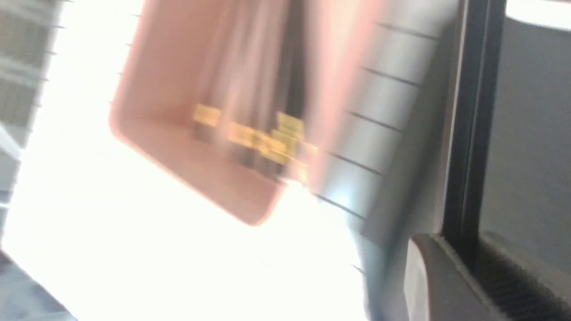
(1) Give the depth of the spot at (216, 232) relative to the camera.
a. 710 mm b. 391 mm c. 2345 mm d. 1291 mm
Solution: b
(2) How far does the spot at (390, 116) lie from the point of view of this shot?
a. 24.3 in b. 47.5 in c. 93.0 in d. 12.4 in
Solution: d
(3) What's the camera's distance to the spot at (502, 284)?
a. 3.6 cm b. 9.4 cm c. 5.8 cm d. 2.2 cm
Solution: b
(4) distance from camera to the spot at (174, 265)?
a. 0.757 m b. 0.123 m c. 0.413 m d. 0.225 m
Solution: c
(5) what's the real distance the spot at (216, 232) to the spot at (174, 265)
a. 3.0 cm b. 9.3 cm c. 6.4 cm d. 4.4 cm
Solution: c
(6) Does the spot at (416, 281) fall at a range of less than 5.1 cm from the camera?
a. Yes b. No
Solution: b
